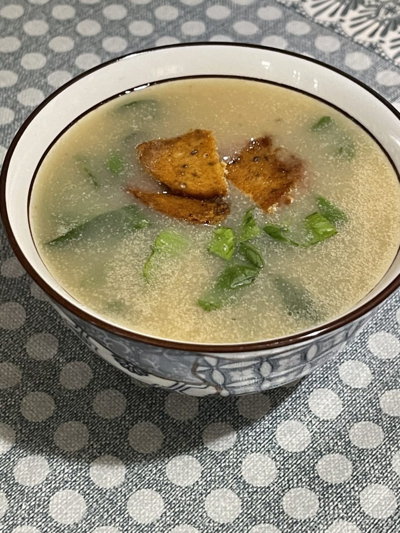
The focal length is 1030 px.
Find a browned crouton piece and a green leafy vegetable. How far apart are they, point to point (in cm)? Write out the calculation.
Browned crouton piece: at (185, 206), depth ≈ 38.7 cm
Green leafy vegetable: at (105, 225), depth ≈ 37.9 cm
Offset across the image ≈ 3.0 cm
Depth offset = 38.7 - 37.9 = 0.8 cm
Distance = sqrt(offset across the image^2 + depth offset^2) = sqrt(3.0^2 + 0.8^2) = 3.1 cm
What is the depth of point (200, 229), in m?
0.38
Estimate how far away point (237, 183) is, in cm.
39.8
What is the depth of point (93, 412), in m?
0.37
